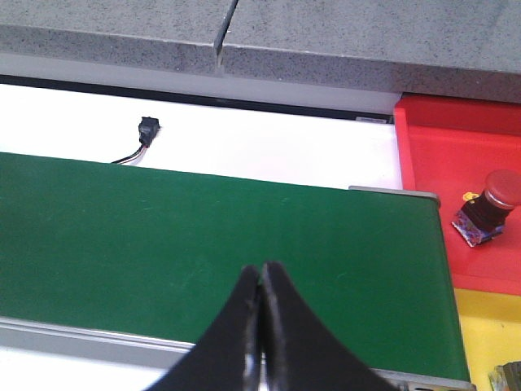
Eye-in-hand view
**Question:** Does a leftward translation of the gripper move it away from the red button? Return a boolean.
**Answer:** true

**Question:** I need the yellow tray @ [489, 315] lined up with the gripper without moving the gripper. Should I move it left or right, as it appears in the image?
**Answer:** left

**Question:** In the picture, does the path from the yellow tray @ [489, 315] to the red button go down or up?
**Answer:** up

